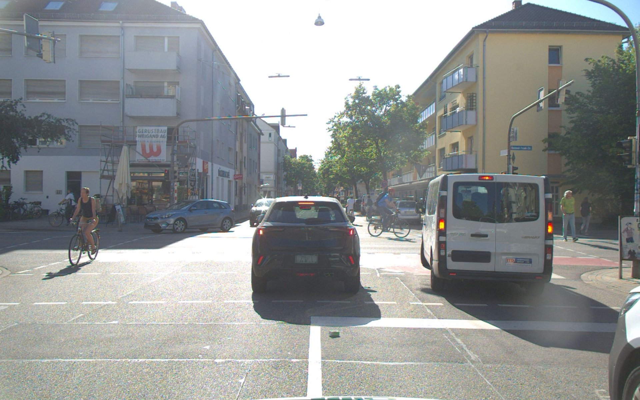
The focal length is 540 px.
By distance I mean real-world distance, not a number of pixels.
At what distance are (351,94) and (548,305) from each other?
39272 millimetres

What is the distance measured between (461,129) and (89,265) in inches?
1226

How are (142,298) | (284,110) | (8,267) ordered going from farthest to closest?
(284,110)
(8,267)
(142,298)

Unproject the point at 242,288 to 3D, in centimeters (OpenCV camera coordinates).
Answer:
(-141, 149, 920)

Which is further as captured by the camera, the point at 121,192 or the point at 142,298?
the point at 121,192

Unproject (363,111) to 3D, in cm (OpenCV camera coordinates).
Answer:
(313, -660, 4377)

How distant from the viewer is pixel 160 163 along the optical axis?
3383 cm

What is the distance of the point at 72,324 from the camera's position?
664cm

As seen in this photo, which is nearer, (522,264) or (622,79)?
(522,264)

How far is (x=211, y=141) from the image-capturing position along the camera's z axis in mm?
39724

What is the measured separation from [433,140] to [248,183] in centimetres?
2121

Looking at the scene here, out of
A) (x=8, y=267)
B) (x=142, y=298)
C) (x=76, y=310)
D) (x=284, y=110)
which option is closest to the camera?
(x=76, y=310)

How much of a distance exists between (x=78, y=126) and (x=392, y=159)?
962 inches

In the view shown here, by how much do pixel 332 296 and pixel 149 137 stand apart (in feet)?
88.3

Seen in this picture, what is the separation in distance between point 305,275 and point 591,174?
86.7 feet

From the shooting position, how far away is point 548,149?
117 ft

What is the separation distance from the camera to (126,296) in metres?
8.61

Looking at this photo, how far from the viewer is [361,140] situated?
48064 mm

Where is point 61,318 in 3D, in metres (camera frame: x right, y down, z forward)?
(-3.44, 1.51, 7.03)

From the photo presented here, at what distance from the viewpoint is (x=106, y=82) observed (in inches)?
1387

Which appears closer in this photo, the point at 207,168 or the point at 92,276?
the point at 92,276

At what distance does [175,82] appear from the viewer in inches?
1390

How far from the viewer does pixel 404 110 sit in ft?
135
